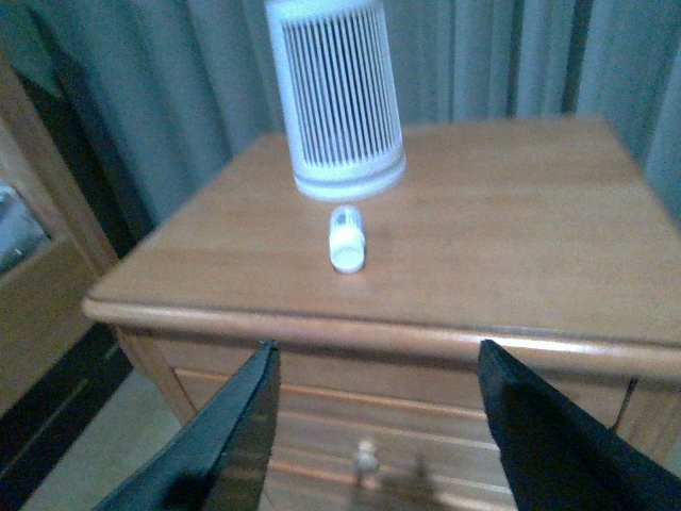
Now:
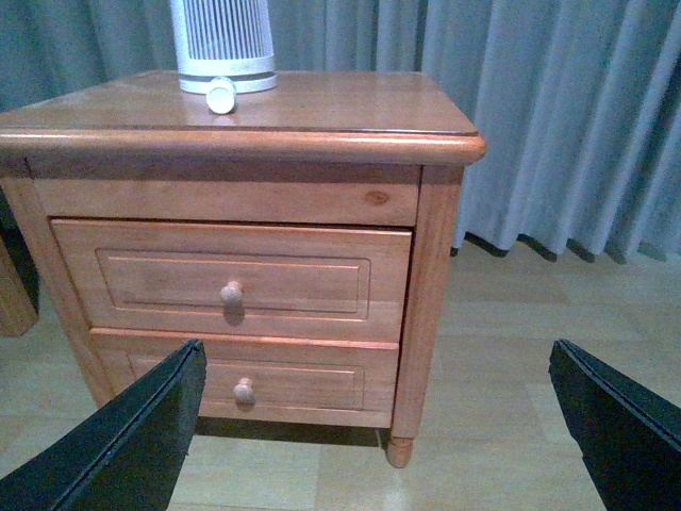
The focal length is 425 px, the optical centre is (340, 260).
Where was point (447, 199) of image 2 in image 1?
[672, 411]
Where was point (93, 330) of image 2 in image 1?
hidden
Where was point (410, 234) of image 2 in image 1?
hidden
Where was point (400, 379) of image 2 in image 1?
out of view
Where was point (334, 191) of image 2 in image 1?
hidden
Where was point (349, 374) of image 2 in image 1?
out of view
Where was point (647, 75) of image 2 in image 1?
out of view
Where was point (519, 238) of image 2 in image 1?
out of view
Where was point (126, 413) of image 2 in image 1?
on the gripper
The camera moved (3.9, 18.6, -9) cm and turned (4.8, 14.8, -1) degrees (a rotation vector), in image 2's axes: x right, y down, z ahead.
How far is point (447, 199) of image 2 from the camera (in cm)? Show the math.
Match in image 1: (672, 411)
Lens distortion: small
Corrected for the turn = (672, 411) rotated by (-4.8, -14.8, 1) degrees = (527, 431)
Shift in y = 431 - 199 = 232 px
Pixels from centre = 431 - 260 = 171 px
Depth = (focal length × move down - pixels from centre × move ahead) / shift = (425 × 18.6 - 171 × (-9)) / 232 = (7905 - (-1539)) / 232 = 9444 / 232 = 40.7 cm
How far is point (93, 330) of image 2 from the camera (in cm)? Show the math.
Match in image 1: hidden, so can't triangulate
Depth ≈ 52.9 cm
